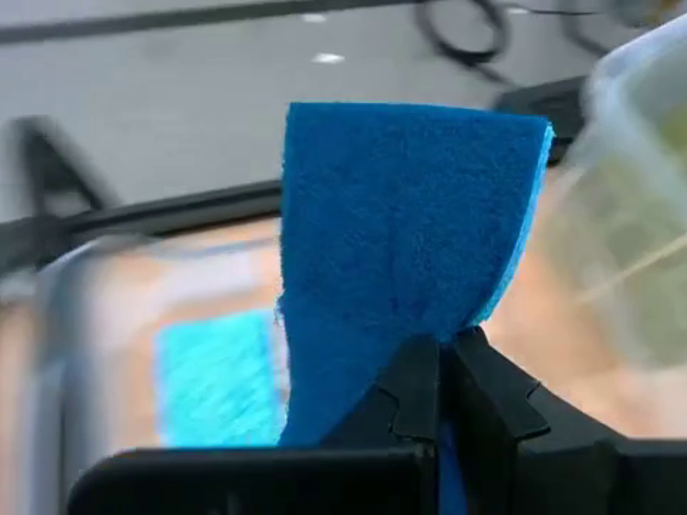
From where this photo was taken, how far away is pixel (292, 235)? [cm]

11.3 cm

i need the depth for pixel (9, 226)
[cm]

28.8 cm

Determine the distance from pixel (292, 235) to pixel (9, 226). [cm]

25.2 cm

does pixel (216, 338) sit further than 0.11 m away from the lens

Yes

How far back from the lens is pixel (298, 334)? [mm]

114 mm

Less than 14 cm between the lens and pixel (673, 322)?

No

